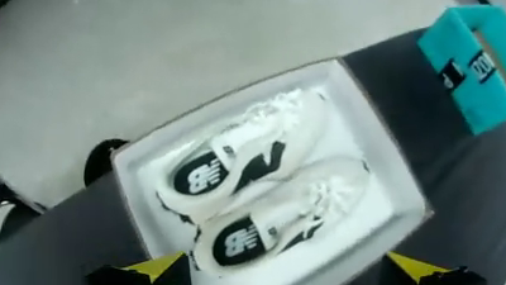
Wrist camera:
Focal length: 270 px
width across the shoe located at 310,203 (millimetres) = 76
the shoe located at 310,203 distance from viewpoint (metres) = 0.351
